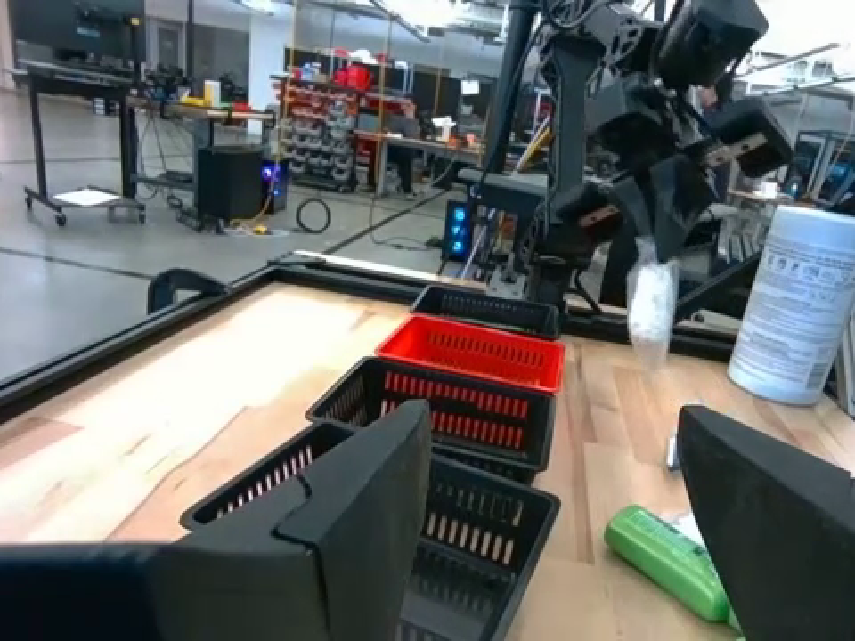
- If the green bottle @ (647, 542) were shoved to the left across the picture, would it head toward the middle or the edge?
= the middle
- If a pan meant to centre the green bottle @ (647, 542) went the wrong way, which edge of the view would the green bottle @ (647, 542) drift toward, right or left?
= right
